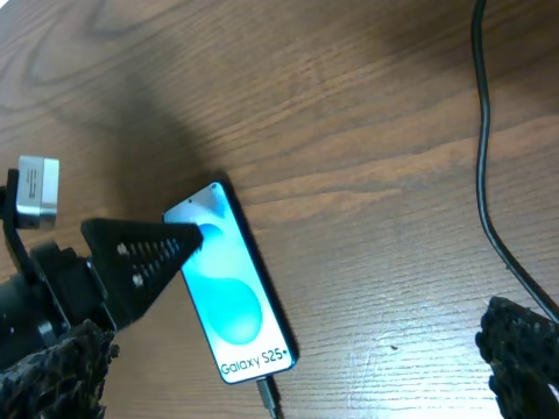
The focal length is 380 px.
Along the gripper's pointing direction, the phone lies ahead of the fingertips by 17.8 cm.
